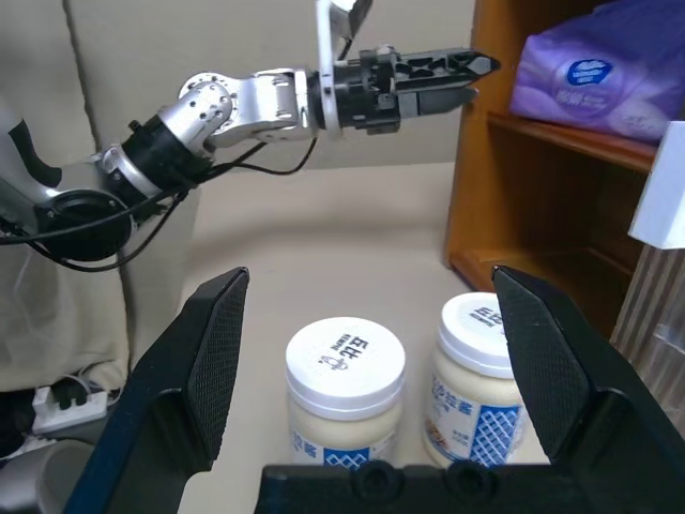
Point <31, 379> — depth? 110 centimetres
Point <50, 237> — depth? 33 centimetres
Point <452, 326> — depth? 21 centimetres
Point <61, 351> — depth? 109 centimetres
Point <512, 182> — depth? 40 centimetres
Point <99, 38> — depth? 87 centimetres
